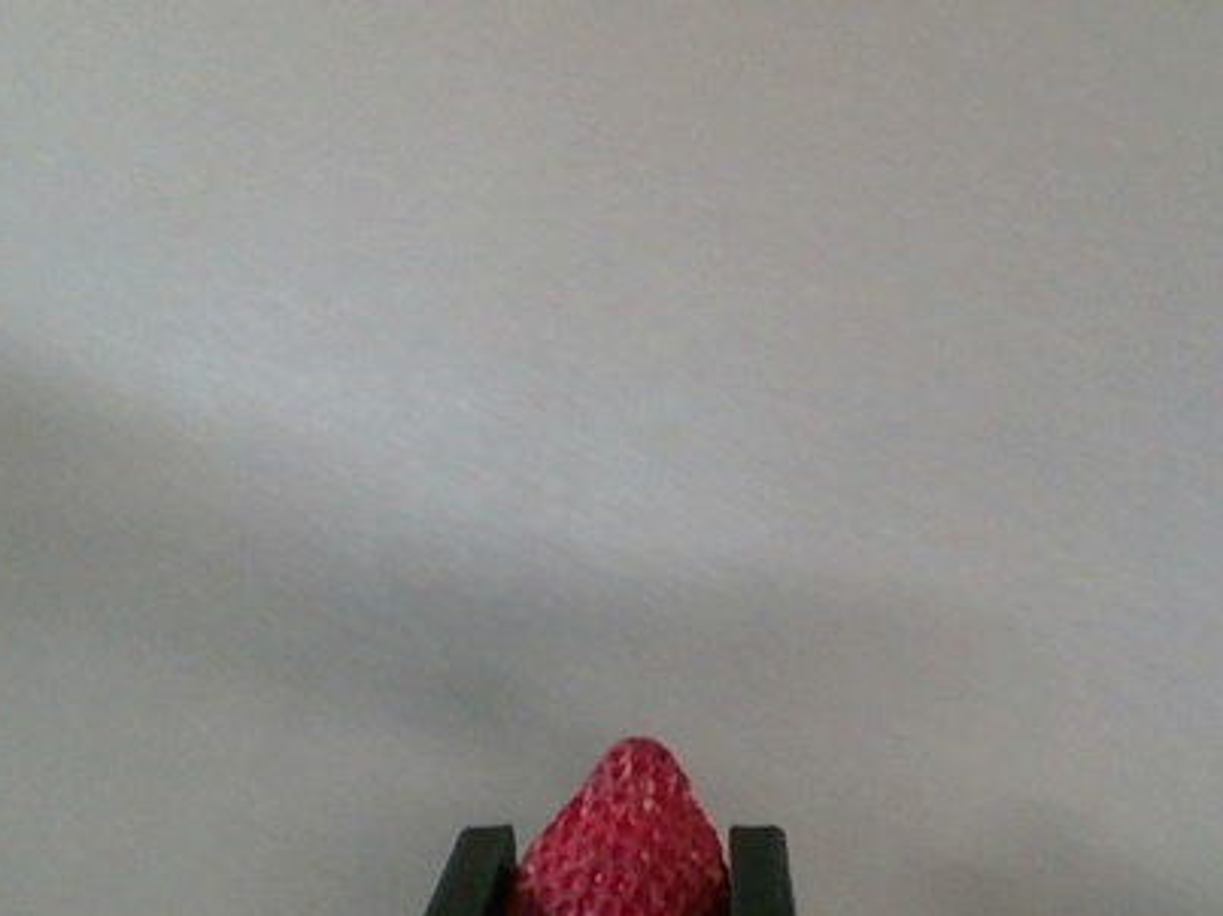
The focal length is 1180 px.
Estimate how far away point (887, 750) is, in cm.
24.5
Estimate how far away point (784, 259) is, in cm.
26.7
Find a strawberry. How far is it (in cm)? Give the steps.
Location: (620, 908)
Endpoints: (511, 897), (726, 897)
Apparent size = 726 - 511 = 215 px
Physical size ≈ 2.6 cm
Distance from the camera = focal length · physical size / apparent size = 1180 · 2.6 / 215 = 14.3 cm
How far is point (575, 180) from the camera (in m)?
0.29
